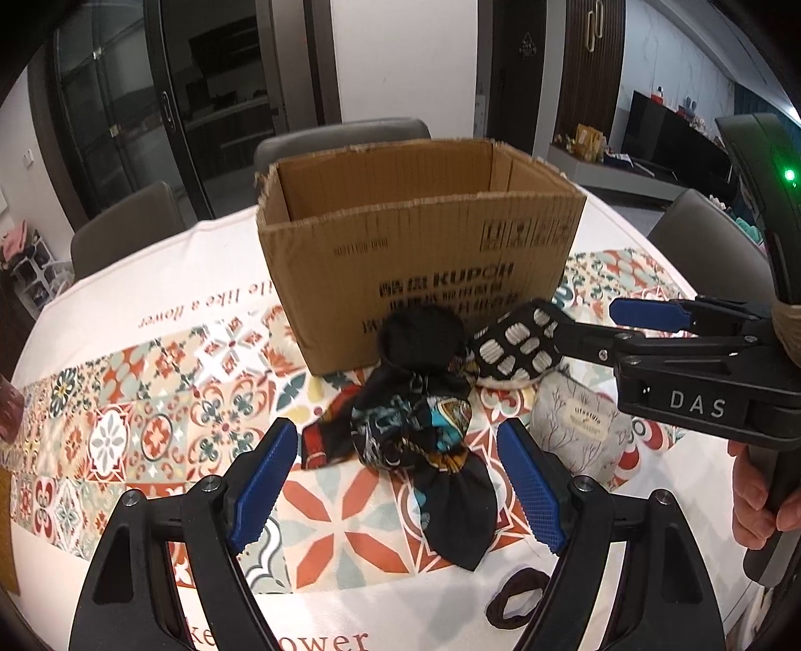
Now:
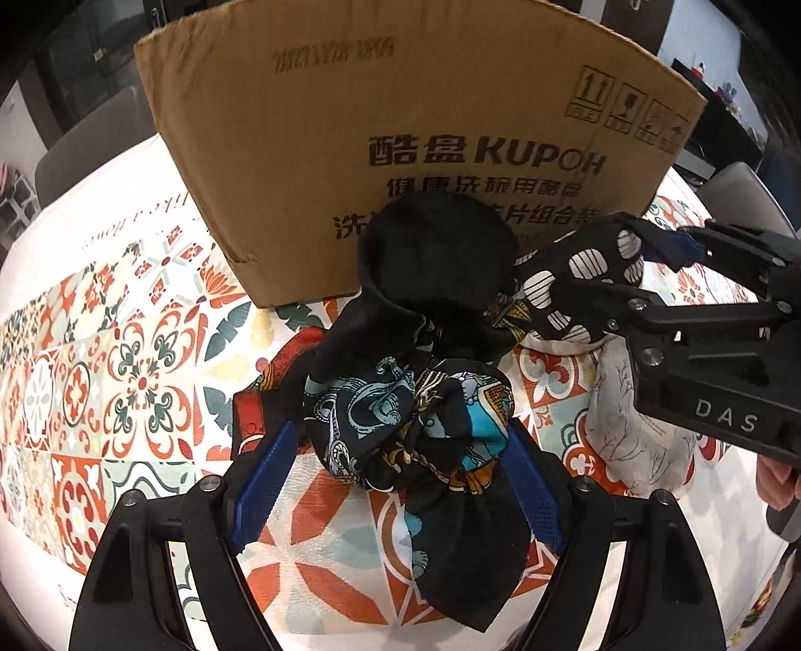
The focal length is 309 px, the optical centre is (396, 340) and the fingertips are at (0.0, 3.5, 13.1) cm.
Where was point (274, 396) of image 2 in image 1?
[329, 428]
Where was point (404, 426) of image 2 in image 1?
[403, 427]
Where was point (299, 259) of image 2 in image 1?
[342, 345]
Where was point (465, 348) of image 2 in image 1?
[440, 389]
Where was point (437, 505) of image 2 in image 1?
[433, 483]
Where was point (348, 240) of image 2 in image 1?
[370, 333]
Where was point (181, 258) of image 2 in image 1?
[245, 342]
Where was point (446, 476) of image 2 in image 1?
[435, 461]
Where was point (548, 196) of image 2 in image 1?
[482, 294]
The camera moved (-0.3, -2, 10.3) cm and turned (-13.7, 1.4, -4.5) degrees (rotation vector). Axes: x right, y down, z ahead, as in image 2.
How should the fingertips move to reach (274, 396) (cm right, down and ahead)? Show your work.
Same point in image 1: (329, 428)
Lens distortion: small
With the camera's turn undone = (329, 428) rotated by (13.7, -1.4, 4.5) degrees = (320, 347)
Disparity in y = 347 - 396 = -49 px
Pixels from centre = 347 - 340 = 7 px
Depth = (focal length * move down - pixels from centre * move ahead) / disparity = (309 * (-2) - 7 * 10.3) / (-49) = (-618 - 72.1) / (-49) = -690.1 / (-49) = 14.1 cm
Right of the camera ≈ -6.0 cm
Down from the camera ≈ 2.8 cm
From the fingertips = (right, down, depth) - fingertips = (-6.0, 2.8, 14.1) - (0.0, 3.5, 13.1) = (-6.0, -0.7, 1.0) cm
Between the fingers? no
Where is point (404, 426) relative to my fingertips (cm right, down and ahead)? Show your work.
Same point in image 1: (403, 427)
Lens distortion: small
With the camera's turn undone = (403, 427) rotated by (13.7, -1.4, 4.5) degrees = (392, 351)
Disparity in y = 351 - 426 = -75 px
Pixels from centre = 351 - 340 = 11 px
Depth = (focal length * move down - pixels from centre * move ahead) / disparity = (309 * (-2) - 11 * 10.3) / (-75) = (-618 - 113.3) / (-75) = -731.3 / (-75) = 9.8 cm
Right of the camera = (x - centre x) * depth / focal length = (404 - 396) * 9.8 / 309 = 0.3 cm
Down from the camera = (y - centre y) * depth / focal length = (426 - 340) * 9.8 / 309 = 2.7 cm
From the fingertips = (right, down, depth) - fingertips = (0.3, 2.7, 9.8) - (0.0, 3.5, 13.1) = (0.3, -0.8, -3.3) cm
Between the fingers? maybe
